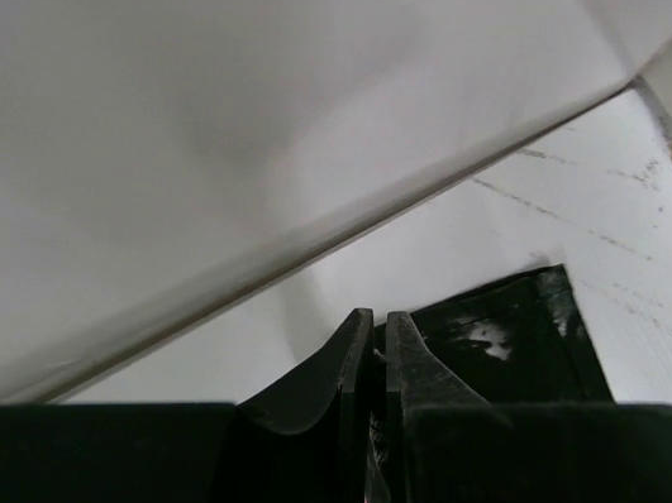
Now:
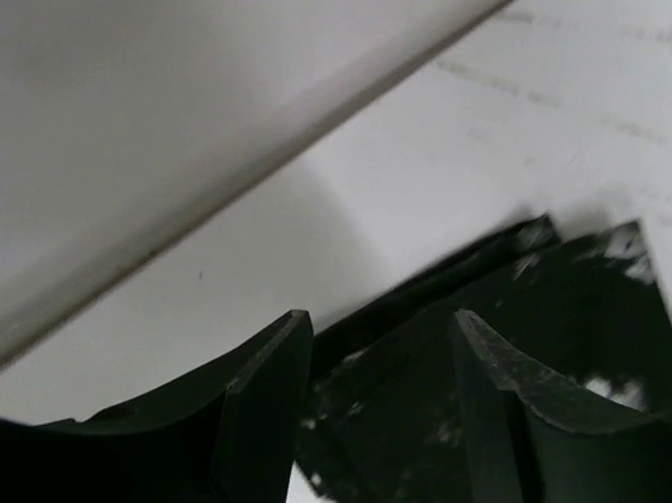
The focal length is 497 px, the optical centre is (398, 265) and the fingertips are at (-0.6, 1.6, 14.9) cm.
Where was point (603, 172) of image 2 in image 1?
[588, 267]
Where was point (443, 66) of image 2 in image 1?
[477, 181]
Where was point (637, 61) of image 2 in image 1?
[618, 192]
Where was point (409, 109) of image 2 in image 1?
[450, 208]
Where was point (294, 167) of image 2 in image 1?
[364, 238]
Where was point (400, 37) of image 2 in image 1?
[449, 159]
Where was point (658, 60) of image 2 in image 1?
[634, 193]
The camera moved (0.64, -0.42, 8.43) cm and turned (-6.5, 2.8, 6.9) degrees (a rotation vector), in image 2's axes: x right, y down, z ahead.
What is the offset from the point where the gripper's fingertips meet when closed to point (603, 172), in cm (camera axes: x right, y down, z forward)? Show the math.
Same point in image 1: (588, 267)
Lens distortion: small
Corrected for the turn = (588, 267) rotated by (6.5, -2.8, -6.9) degrees = (558, 190)
Disparity in x = 558 − 603 = -45 px
Pixels from centre = 558 − 398 = 160 px
Depth = (focal length × move right − pixels from centre × move ahead) / disparity = (497 × 0.64 − 160 × 8.43) / (-45) = (318.08 − 1348.8) / (-45) = -1030.72 / (-45) = 22.9 cm
Right of the camera = (x − centre x) × depth / focal length = (603 − 398) × 22.9 / 497 = 9.4 cm
Down from the camera = (y − centre y) × depth / focal length = (172 − 265) × 22.9 / 497 = -4.3 cm
From the fingertips = (right, down, depth) − fingertips = (9.4, -4.3, 22.9) − (-0.6, 1.6, 14.9) = (10.0, -5.9, 8.0) cm
Would the fingertips close on that exact spot? no
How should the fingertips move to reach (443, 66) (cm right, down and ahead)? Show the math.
Same point in image 1: (477, 181)
Lens distortion: small
Corrected for the turn = (477, 181) rotated by (6.5, -2.8, -6.9) degrees = (440, 115)
Disparity in y = 115 − 66 = 49 px
Pixels from centre = 115 − 265 = -150 px
Depth = (focal length × move down − pixels from centre × move ahead) / disparity = (497 × (-0.42) − (-150) × 8.43) / 49 = (-208.74 − (-1264.5)) / 49 = 1055.76 / 49 = 21.5 cm
Right of the camera = (x − centre x) × depth / focal length = (443 − 398) × 21.5 / 497 = 1.9 cm
Down from the camera = (y − centre y) × depth / focal length = (66 − 265) × 21.5 / 497 = -8.6 cm
From the fingertips = (right, down, depth) − fingertips = (1.9, -8.6, 21.5) − (-0.6, 1.6, 14.9) = (2.5, -10.2, 6.6) cm
Would the fingertips close on that exact spot? no
